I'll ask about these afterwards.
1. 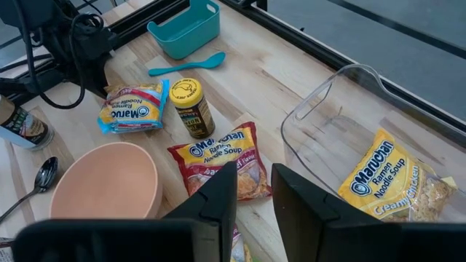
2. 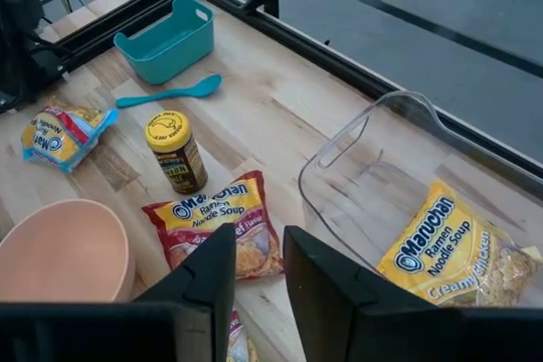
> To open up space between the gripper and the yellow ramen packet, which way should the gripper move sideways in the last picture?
Left
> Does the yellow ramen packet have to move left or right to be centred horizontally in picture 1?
Left
